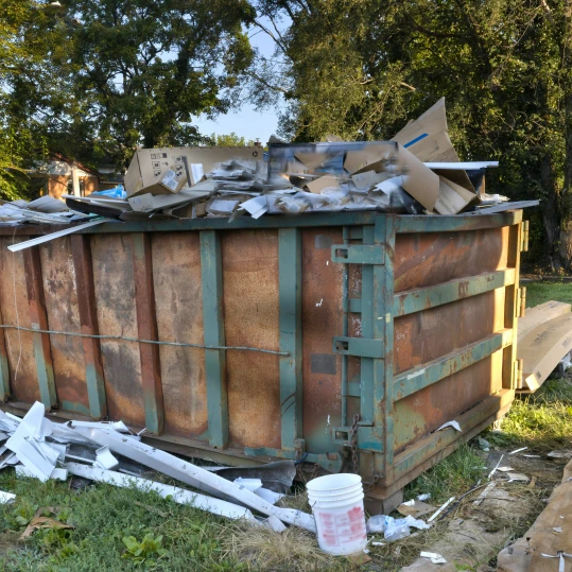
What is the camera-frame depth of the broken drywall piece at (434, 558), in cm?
288.1
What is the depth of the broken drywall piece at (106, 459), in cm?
385.0
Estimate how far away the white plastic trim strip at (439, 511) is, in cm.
335.9
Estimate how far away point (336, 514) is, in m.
2.957
